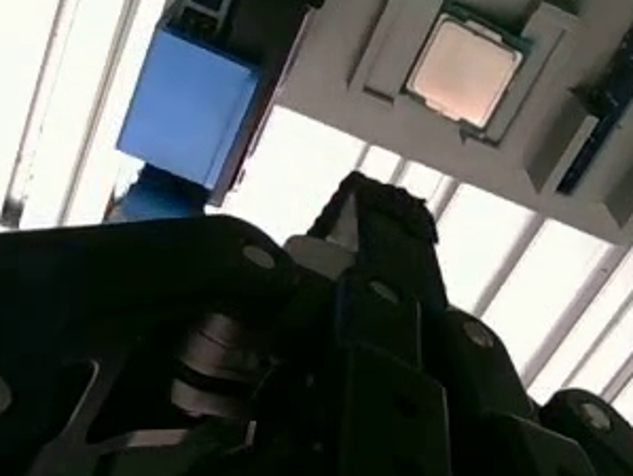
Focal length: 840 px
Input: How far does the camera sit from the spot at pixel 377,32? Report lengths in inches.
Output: That's 12 inches.
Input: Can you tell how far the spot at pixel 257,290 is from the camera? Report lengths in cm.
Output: Somewhere near 11 centimeters.
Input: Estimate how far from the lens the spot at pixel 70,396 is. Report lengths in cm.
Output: Depth: 9 centimeters.
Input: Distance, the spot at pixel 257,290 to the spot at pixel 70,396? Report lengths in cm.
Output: That's roughly 3 centimeters.
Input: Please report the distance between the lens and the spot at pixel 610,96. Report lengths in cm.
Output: The spot at pixel 610,96 sits about 30 centimeters away.
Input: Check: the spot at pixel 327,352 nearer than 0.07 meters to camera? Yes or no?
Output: no
